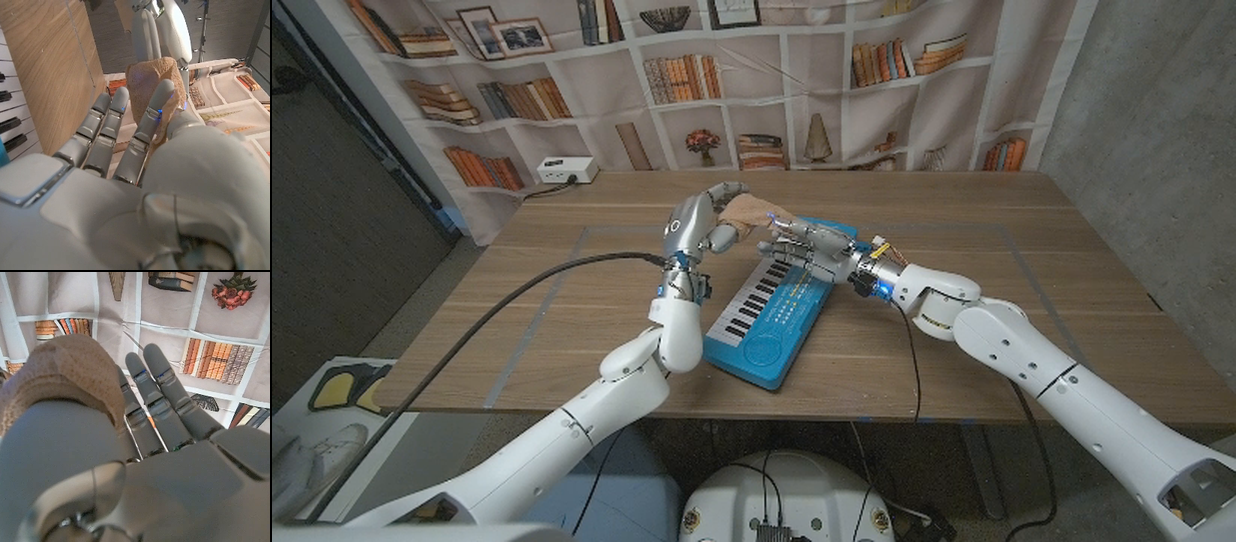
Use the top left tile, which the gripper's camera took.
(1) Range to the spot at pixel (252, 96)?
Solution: 35.1 inches or so.
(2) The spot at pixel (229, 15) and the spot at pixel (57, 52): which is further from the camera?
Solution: The spot at pixel (229, 15) sits farther back.
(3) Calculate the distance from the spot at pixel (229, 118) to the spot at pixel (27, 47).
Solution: That's roughly 32.8 inches.
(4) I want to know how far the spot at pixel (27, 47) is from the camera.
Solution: Maybe 11.5 inches.
